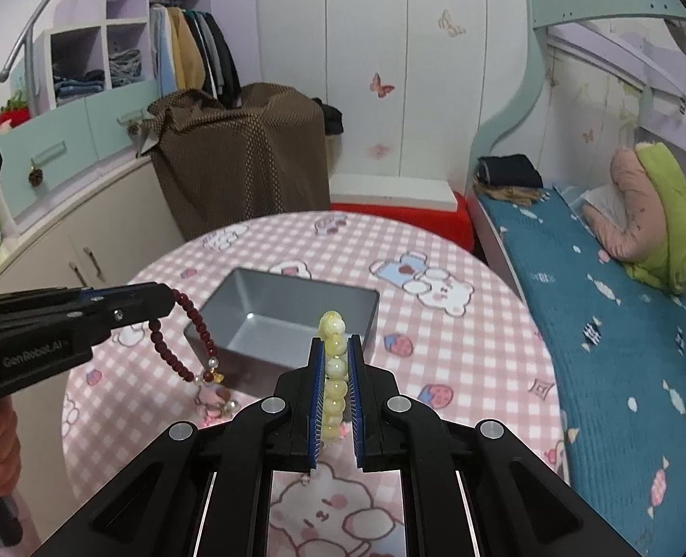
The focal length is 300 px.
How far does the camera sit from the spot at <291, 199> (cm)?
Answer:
About 95.6 centimetres from the camera.
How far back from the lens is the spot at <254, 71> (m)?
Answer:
Looks like 1.221 metres.
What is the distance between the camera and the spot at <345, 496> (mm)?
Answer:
The spot at <345, 496> sits about 176 millimetres away.
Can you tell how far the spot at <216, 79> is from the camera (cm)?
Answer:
106.5 centimetres or so.
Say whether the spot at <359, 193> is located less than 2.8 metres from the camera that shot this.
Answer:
Yes
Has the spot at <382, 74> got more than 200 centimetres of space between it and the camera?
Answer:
No
